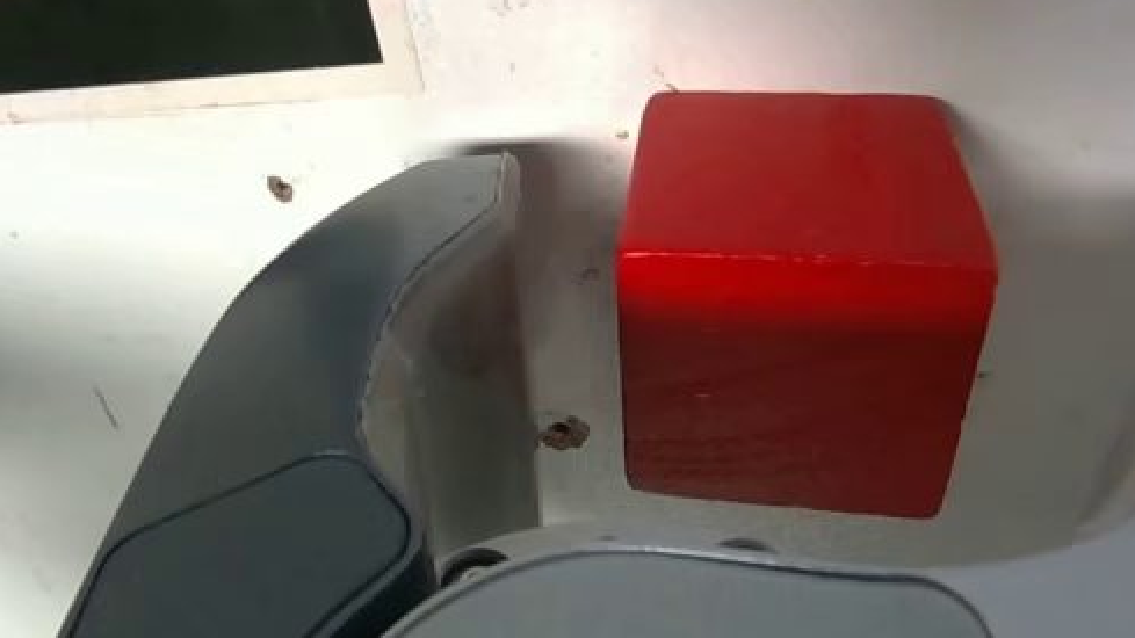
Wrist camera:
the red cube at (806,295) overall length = 56 millimetres
